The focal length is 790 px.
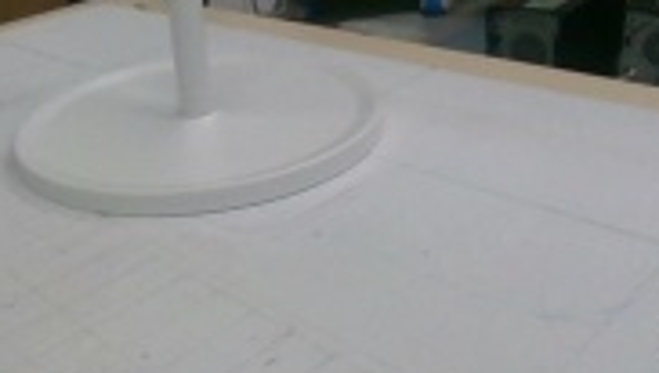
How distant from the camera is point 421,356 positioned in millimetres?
264

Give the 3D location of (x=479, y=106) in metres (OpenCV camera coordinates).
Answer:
(0.083, -0.045, 0.457)

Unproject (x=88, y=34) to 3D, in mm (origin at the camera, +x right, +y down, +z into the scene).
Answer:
(-210, -133, 665)

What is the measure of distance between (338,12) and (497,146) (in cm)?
284.9

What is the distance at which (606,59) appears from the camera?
1.918m

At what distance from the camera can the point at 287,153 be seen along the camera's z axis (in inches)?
15.12

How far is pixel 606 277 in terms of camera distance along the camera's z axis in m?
0.301

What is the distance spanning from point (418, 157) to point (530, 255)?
0.101 m

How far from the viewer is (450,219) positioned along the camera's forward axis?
346 mm

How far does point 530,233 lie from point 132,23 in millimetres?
472

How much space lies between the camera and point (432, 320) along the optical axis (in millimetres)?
281

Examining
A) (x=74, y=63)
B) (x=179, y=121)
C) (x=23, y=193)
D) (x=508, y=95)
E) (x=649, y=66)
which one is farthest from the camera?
(x=649, y=66)

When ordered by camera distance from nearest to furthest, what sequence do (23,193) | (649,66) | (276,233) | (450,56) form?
(276,233)
(23,193)
(450,56)
(649,66)

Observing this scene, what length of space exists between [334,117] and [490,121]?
85 mm

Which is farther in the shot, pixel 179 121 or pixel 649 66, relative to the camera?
pixel 649 66

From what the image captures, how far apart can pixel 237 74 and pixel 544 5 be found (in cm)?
138.1

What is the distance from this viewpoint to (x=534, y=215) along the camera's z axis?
1.131 feet

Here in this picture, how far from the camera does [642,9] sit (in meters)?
1.763

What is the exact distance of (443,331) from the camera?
0.903 ft

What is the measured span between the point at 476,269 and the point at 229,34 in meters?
0.389

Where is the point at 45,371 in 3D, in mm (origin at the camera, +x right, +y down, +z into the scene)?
(-97, 63, 260)

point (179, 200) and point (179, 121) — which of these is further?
point (179, 121)

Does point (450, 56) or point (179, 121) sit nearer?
point (179, 121)
